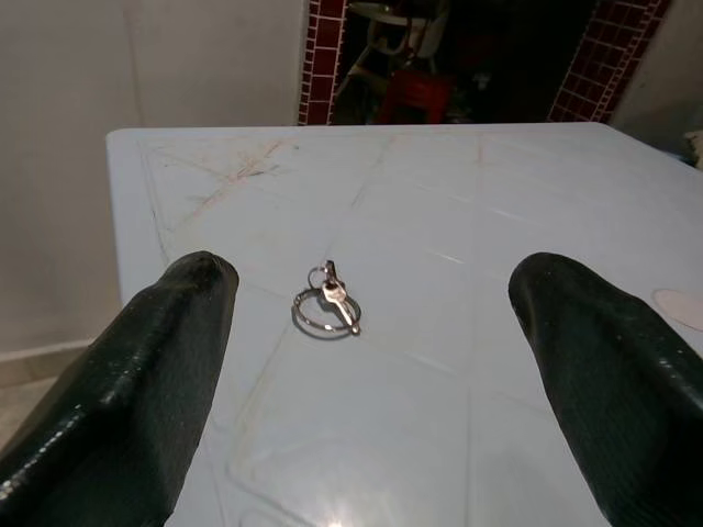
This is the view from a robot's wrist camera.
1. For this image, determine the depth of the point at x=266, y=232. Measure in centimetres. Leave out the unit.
33.4
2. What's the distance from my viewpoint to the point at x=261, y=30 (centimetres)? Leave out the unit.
78.0
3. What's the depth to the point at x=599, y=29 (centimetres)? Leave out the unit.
118.8
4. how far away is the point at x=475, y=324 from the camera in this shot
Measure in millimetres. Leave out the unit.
289
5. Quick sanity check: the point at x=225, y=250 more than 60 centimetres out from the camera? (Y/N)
N
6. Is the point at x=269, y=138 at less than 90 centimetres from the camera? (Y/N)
Y
